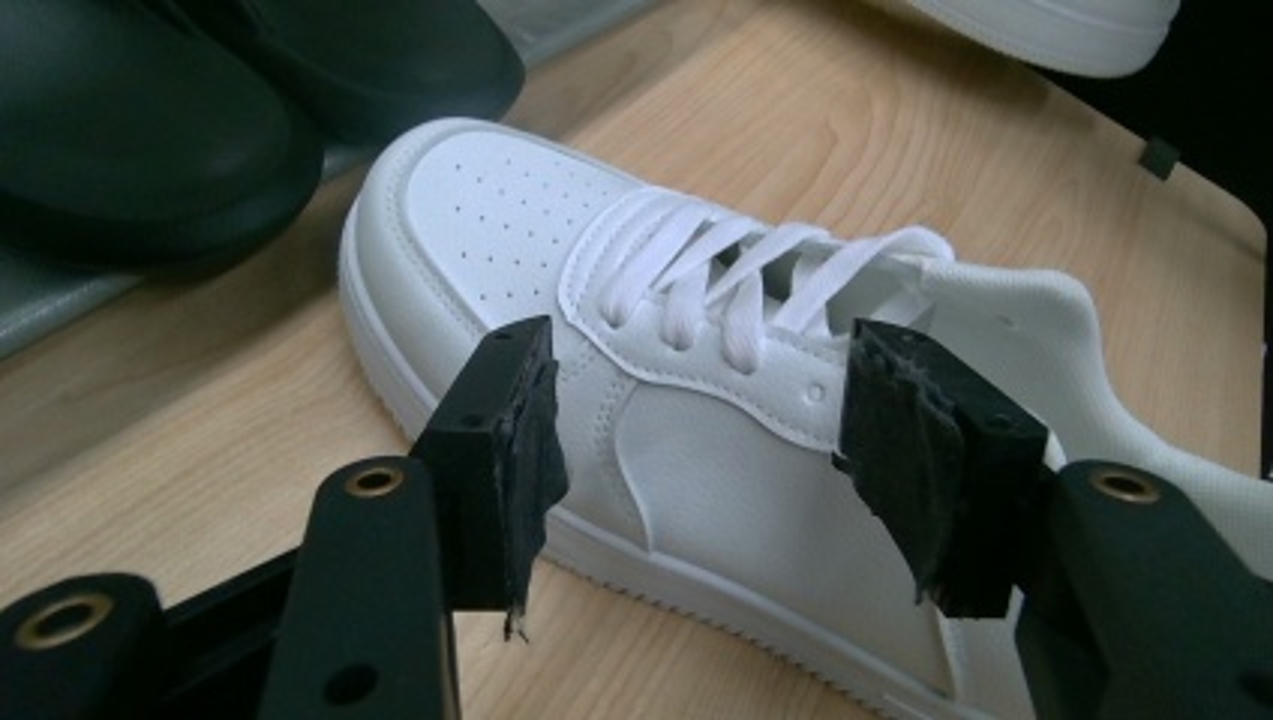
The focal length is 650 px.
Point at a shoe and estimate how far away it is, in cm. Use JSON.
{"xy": [701, 304], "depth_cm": 15.0}
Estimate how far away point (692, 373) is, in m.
0.15
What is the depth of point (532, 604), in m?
0.18
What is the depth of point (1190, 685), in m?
0.05
